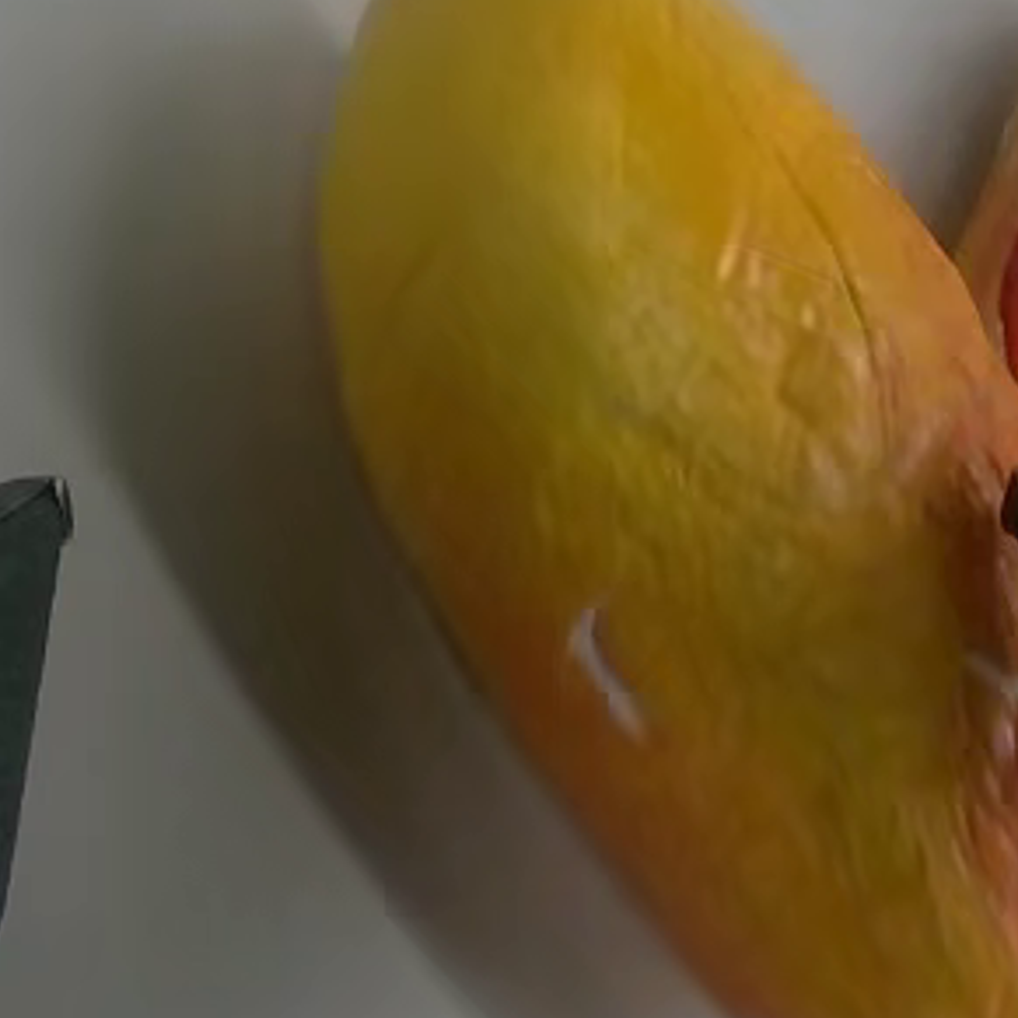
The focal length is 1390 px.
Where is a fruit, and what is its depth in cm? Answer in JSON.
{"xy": [736, 484], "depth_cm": 8.9}
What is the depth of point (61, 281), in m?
0.115
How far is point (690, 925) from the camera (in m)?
0.096
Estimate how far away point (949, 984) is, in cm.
9.2
